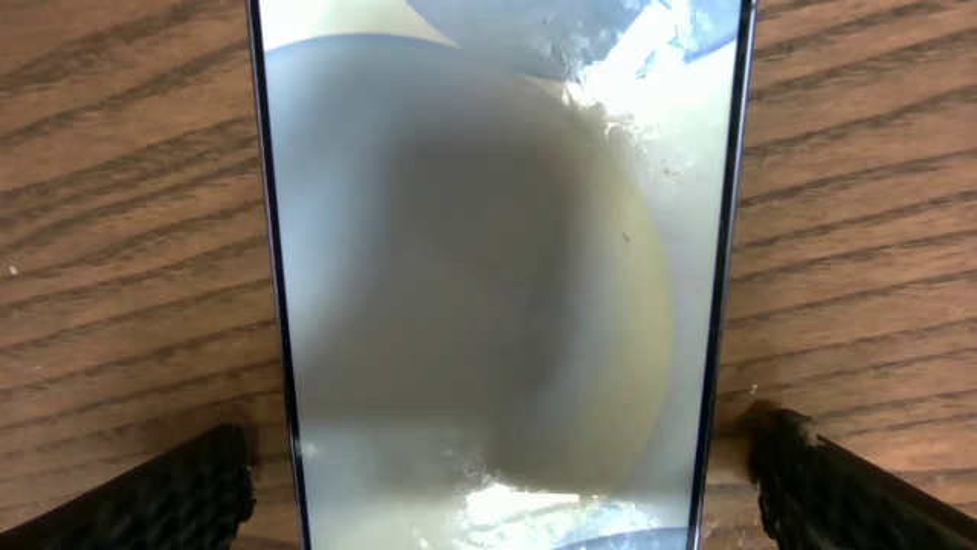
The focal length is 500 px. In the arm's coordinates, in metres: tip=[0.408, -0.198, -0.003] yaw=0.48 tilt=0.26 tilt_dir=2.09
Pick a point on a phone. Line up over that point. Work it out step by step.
Phone: pixel (504, 135)
Going straight down, the gripper lands at: (485, 451)
Gap right in the image ≈ 0.002 m
Gap up in the image ≈ 0.059 m
Image right, in the arm's axes = (cos(yaw), sin(yaw)) = (cos(0.48), sin(0.48)) = (0.887, 0.462)
Image up, in the arm's axes = (-sin(yaw), cos(yaw)) = (-0.462, 0.887)
Move = gap right · image right + gap up · image up = 0.002 · (0.887, 0.462) + 0.059 · (-0.462, 0.887) = (-0.025, 0.053) m
Goal = tip + move = (0.408, -0.198) + (-0.025, 0.053) = (0.383, -0.145) m
Length of the move = √((-0.025)² + 0.053²) = 0.059 m
Lined up to begin with (within 0.02 m)? 0.059 ≥ 0.02, so no
